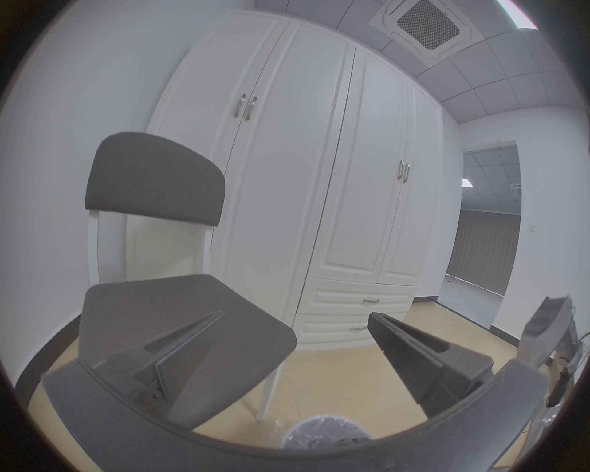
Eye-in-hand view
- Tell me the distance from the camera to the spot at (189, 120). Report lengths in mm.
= 458
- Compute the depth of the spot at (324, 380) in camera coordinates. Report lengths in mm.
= 570
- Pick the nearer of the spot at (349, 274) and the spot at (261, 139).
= spot at (261, 139)
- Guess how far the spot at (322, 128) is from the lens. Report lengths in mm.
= 578
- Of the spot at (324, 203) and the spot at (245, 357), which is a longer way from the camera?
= spot at (324, 203)
